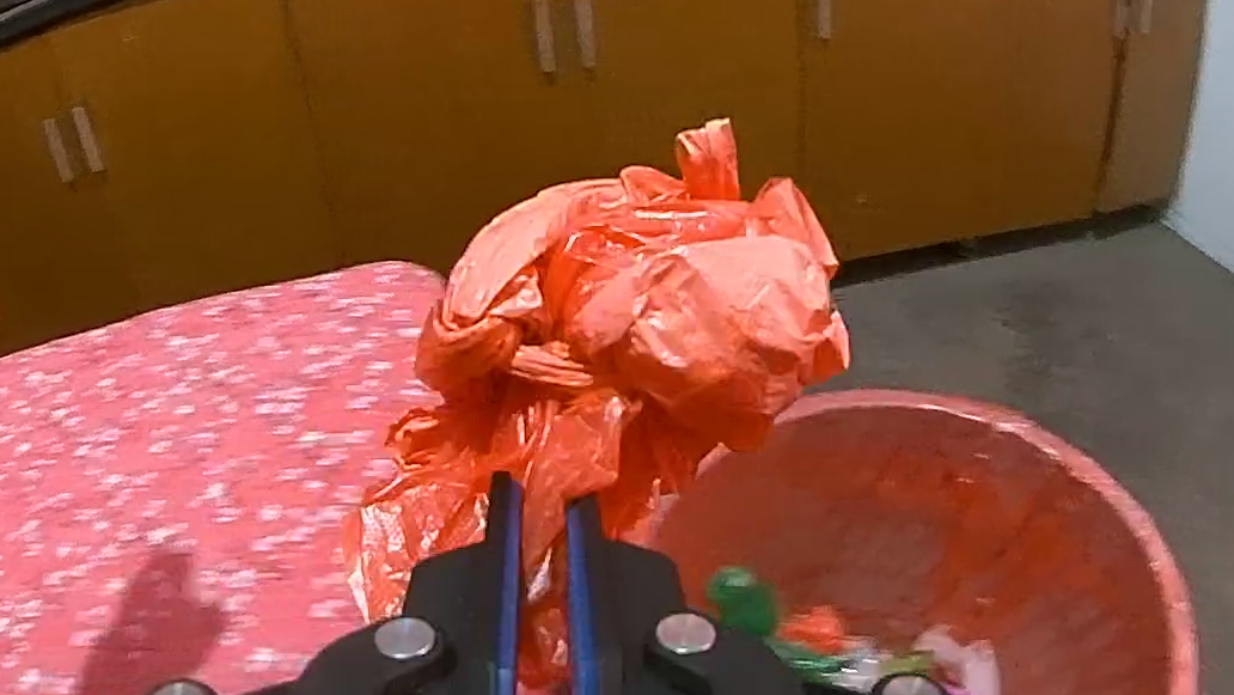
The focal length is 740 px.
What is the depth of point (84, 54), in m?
0.872
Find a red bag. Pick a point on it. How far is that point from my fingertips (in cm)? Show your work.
Where the fingertips would meet: at (548, 516), depth: about 12.9 cm
Red bag: at (635, 324), depth: about 11.6 cm
Forward = object depth - fingertip depth = 11.6 - 12.9 = -1.3 cm
Right of the fingertips: about 1.4 cm
Down from the fingertips: about -3.5 cm
Straight-line distance = sqrt(forward^2 + right^2 + down^2) = sqrt((-1.3)^2 + 1.4^2 + (-3.5)^2) = 4.0 cm
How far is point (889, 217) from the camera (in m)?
1.225
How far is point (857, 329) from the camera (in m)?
1.204
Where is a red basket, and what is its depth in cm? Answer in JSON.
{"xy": [914, 513], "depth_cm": 37.9}
